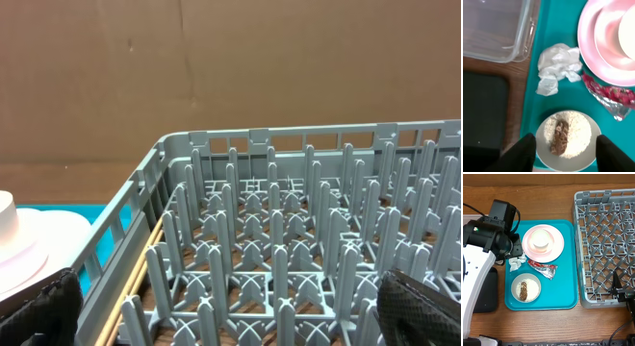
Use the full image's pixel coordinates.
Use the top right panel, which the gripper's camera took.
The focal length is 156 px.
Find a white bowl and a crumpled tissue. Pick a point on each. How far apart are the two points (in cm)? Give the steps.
White bowl: pixel (541, 131), depth ≈ 29.9 cm
Crumpled tissue: pixel (556, 67), depth ≈ 24.8 cm
Gap across the image ≈ 12.2 cm
Depth gap = 29.9 - 24.8 = 5.1 cm
Total distance = sqrt(gap across the image^2 + depth gap^2) = sqrt(12.2^2 + 5.1^2) = 13.2 cm
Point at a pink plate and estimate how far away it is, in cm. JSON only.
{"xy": [605, 76], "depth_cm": 28.4}
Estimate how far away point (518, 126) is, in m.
0.312
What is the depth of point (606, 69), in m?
0.286
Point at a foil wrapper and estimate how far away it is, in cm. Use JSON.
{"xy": [614, 97], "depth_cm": 28.3}
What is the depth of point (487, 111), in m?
0.300
